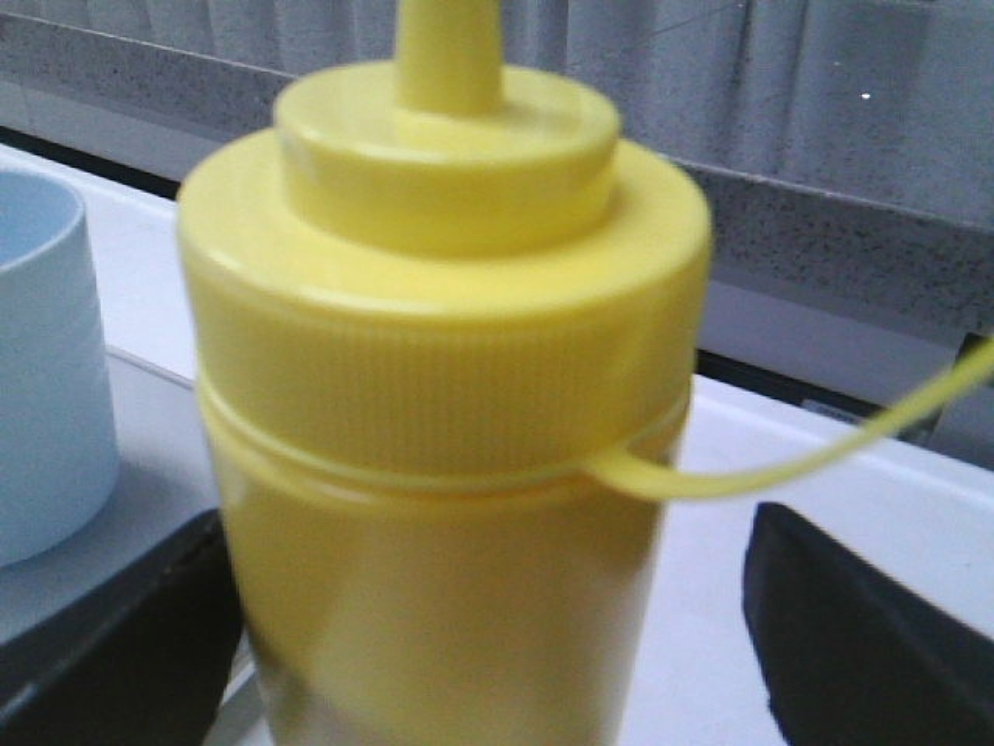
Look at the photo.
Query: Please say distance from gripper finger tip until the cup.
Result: about 12.3 cm
